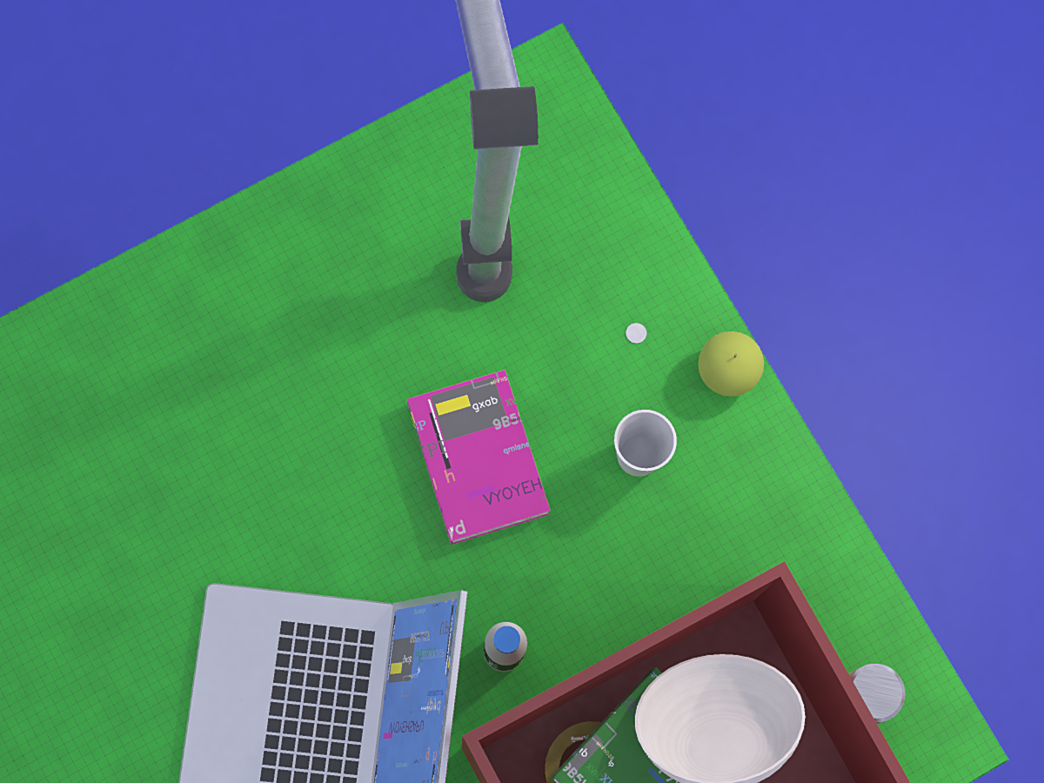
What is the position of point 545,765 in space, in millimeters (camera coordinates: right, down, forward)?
(26, 422, 2469)

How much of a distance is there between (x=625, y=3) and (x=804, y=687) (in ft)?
5.175

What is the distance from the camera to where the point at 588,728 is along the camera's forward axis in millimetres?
2478

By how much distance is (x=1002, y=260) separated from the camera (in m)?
3.687

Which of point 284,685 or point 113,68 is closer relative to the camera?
point 284,685

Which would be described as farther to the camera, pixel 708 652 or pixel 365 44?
pixel 365 44

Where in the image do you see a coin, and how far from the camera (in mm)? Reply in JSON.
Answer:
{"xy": [636, 333], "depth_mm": 2669}

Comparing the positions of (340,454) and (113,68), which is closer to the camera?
(340,454)

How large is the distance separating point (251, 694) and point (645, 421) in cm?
56.1

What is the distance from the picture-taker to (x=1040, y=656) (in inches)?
139.46

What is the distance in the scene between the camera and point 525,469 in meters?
2.599

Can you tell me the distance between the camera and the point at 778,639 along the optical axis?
257.3 centimetres

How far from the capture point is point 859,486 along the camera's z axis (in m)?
3.594

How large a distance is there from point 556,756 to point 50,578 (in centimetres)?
63.7

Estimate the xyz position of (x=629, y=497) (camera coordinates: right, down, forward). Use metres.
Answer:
(0.129, 0.127, 2.627)

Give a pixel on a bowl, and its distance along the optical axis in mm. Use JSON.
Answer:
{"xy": [719, 720], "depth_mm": 2413}

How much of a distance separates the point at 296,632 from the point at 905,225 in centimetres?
155.7

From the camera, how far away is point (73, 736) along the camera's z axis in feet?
8.345

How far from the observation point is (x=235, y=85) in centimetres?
370.9
